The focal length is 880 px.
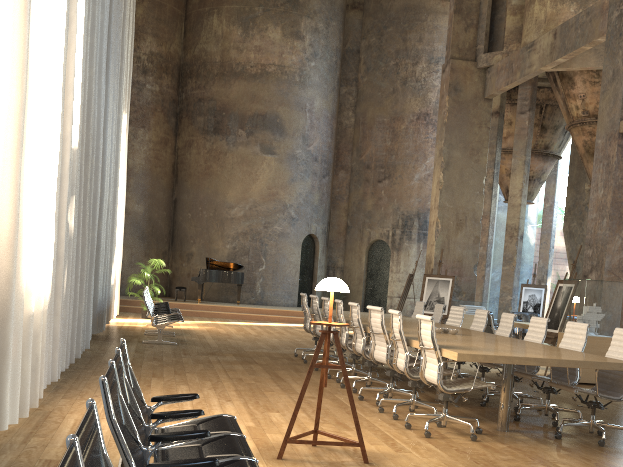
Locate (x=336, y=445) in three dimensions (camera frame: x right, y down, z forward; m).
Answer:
(0.18, 1.48, 6.02)

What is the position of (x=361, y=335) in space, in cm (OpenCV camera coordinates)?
(58, 118, 1009)

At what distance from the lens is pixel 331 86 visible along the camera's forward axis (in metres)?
28.0

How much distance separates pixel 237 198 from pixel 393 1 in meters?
7.84

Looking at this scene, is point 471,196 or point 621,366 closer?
point 621,366

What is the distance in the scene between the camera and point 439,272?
62.6ft

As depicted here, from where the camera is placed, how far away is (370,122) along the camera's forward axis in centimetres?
2833

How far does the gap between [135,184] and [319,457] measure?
827 inches

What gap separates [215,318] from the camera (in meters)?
23.4

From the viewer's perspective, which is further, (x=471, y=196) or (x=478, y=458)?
(x=471, y=196)

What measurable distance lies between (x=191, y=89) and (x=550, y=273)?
12.0 meters

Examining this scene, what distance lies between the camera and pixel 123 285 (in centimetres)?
2595

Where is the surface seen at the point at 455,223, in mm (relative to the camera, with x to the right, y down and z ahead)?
(3358, -215, 20697)

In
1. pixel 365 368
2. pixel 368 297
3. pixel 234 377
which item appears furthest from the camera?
pixel 368 297

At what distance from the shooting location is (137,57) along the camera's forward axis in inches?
1036

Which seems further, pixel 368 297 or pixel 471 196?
pixel 368 297

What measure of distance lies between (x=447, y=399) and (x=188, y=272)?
1998cm

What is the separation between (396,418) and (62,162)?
157 inches

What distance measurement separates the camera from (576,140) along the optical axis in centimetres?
1903

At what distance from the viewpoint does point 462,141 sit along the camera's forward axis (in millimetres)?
20793

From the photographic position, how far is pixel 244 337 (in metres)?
17.3

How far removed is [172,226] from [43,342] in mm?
20599

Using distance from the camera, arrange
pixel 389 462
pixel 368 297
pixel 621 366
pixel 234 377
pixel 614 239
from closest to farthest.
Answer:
pixel 389 462 < pixel 621 366 < pixel 234 377 < pixel 614 239 < pixel 368 297
